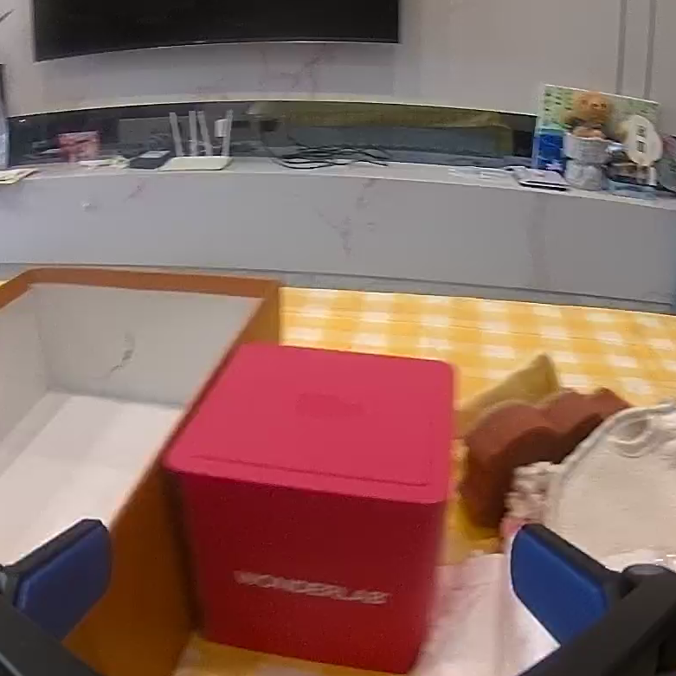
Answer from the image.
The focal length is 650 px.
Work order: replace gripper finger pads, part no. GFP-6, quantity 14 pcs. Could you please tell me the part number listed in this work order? The part number listed is GFP-6.
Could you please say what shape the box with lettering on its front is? It is roughly a cube.
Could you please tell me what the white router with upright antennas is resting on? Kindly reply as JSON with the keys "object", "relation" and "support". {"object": "white router", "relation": "on", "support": "long pale ledge along the wall"}
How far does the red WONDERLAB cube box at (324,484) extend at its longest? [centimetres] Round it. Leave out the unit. 15
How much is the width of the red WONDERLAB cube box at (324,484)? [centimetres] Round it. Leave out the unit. 11
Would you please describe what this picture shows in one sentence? A gripper with blue pads is positioned around a box on a checked surface, with an open container and some soft items nearby and a wall-mounted screen in the background.
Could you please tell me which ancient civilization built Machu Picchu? The Inca
